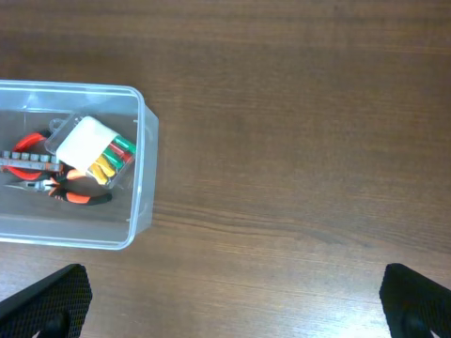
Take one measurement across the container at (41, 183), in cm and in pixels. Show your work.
Physical size ≈ 18.9 cm
Opposite edges: (38, 243), (47, 83)
Apparent size = √((47 - 38)² + (243 - 83)²) = 160 px
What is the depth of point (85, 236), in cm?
37.8
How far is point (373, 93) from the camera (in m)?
0.428
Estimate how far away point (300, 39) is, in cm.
43.9
